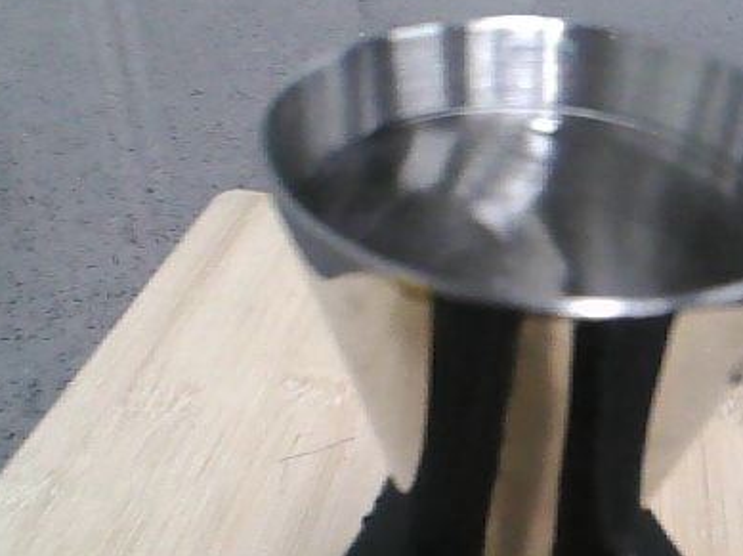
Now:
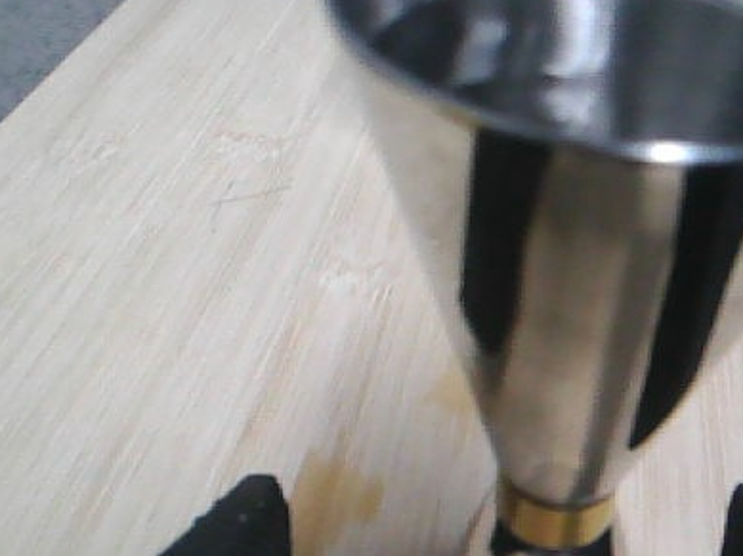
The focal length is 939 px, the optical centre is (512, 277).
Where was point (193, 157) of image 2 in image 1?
[262, 406]
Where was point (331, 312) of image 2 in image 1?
out of view
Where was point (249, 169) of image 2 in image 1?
[315, 417]
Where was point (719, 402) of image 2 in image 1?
out of view
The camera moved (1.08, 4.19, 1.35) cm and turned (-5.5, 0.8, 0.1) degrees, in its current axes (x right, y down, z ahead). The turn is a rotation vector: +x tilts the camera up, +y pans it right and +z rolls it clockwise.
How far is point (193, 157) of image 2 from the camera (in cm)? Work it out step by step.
Match in image 1: (262, 406)
Lens distortion: small
Corrected for the turn = (262, 406) rotated by (5.5, -0.8, -0.1) degrees = (250, 316)
Disparity in y = 316 - 157 = 159 px
Pixels from centre = 316 - 277 = 39 px
Depth = (focal length · move down - pixels from centre · move ahead) / disparity = (939 · 4.19 - 39 · 1.35) / 159 = (3934.41 - 52.65) / 159 = 3881.76 / 159 = 24.4 cm
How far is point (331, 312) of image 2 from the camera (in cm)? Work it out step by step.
Match in image 1: out of view, so can't triangulate
Estimated depth ≈ 20.7 cm
